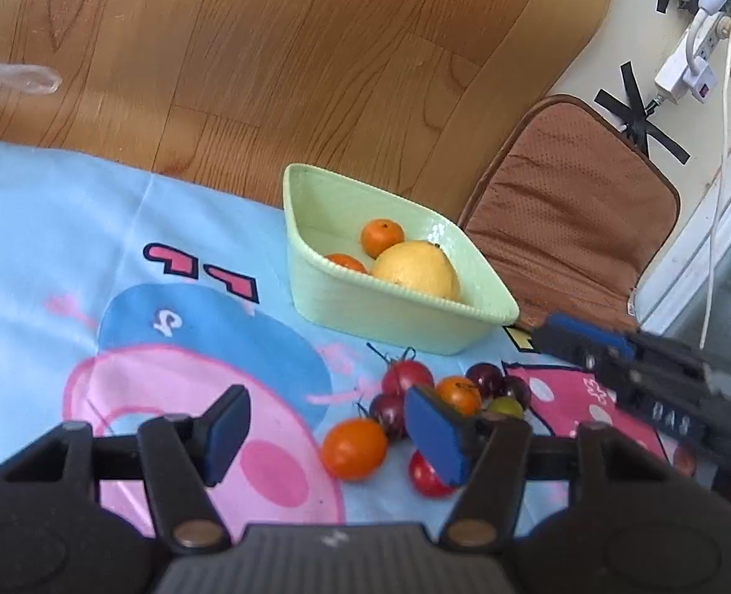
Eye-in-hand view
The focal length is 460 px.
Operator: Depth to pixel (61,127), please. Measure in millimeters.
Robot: 331 millimeters
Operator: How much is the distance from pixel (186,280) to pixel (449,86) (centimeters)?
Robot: 31.9 centimeters
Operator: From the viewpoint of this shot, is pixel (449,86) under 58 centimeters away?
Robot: yes
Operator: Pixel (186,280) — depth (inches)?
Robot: 10.6 inches
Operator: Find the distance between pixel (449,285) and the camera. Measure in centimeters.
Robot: 30.7 centimeters
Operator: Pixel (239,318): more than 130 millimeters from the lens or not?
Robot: yes
